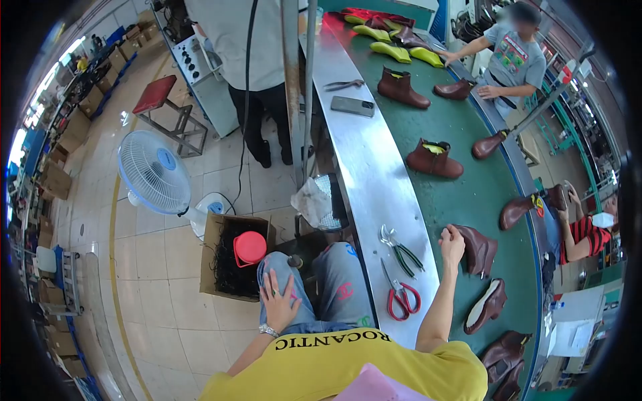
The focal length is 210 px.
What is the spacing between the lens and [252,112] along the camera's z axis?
3.324 ft

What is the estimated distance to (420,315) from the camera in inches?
19.63

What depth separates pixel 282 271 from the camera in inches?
21.77

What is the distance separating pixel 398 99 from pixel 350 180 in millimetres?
492

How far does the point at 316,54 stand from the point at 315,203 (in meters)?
0.813

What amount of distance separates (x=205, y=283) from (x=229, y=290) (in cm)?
16.5

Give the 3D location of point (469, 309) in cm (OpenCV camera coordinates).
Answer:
(53.2, 38.4, 51.8)

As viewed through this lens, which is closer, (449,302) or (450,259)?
(449,302)

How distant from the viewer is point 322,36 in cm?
95.4

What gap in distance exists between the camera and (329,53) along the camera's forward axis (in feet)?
2.921

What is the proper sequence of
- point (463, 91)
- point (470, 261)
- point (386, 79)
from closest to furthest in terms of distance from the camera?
point (470, 261), point (386, 79), point (463, 91)

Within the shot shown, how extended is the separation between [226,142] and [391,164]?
139.1 cm

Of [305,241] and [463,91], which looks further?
[305,241]

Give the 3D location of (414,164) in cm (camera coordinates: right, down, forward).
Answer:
(33.6, -14.1, 68.7)

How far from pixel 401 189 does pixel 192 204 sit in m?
1.397

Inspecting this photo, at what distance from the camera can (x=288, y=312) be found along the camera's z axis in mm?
488

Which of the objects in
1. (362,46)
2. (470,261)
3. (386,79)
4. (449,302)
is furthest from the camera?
(362,46)

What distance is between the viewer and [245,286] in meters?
1.036

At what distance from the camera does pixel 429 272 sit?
1.795 feet

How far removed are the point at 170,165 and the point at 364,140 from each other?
0.769 metres

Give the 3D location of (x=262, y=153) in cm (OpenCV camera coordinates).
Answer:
(-40.3, -33.7, 133.2)

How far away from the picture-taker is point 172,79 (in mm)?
866

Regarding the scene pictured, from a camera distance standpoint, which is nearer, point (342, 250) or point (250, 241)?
point (342, 250)
